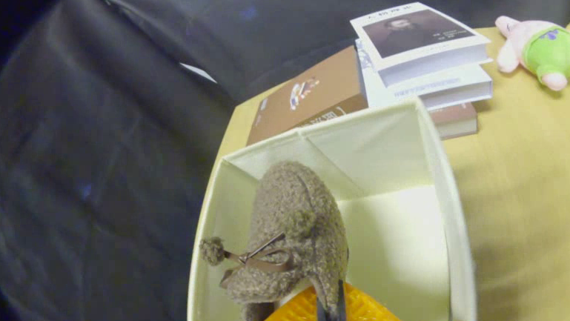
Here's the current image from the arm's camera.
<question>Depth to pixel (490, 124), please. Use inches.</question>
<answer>Approximately 9.5 inches</answer>
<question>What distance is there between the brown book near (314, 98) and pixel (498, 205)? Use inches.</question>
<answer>Approximately 13.1 inches</answer>
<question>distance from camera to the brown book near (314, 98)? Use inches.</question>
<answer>Approximately 15.8 inches</answer>
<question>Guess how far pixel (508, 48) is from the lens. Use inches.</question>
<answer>Approximately 9.0 inches</answer>
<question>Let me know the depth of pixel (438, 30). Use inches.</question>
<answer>Approximately 10.1 inches</answer>
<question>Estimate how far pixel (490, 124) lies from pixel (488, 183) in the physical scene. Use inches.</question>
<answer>Approximately 4.1 inches</answer>
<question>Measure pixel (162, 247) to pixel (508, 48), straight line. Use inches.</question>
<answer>Approximately 36.9 inches</answer>
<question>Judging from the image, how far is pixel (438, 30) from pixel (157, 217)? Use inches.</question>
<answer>Approximately 30.9 inches</answer>
